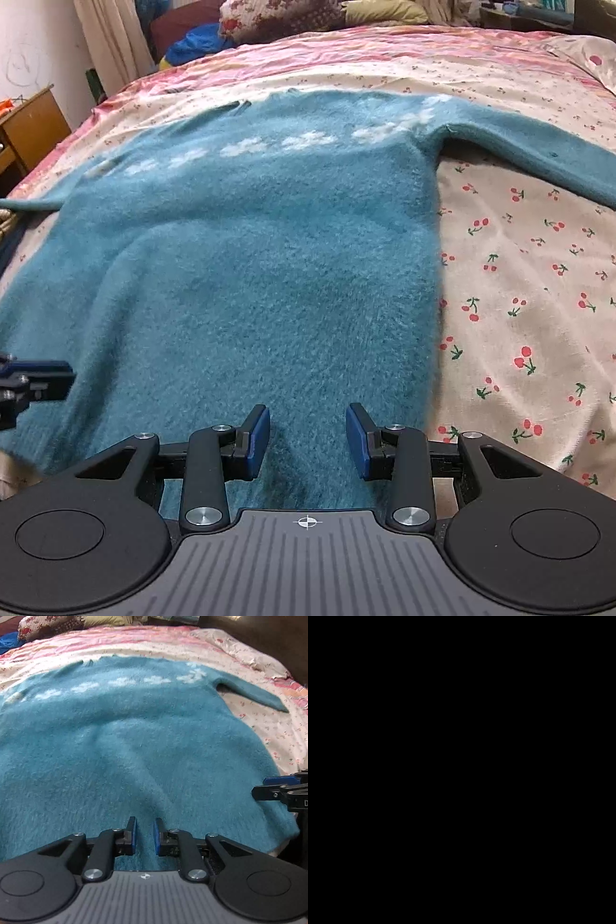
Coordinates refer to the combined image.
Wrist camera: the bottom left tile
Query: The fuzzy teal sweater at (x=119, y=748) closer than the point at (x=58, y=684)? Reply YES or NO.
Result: YES
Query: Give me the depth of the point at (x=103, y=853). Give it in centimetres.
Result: ~7.3 centimetres
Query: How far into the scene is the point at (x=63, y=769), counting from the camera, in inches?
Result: ~7.2 inches
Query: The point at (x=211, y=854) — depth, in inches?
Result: ~3.2 inches
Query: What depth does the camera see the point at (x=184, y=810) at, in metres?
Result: ~0.180 metres
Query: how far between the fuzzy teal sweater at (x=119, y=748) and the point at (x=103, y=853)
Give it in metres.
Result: ~0.154 metres
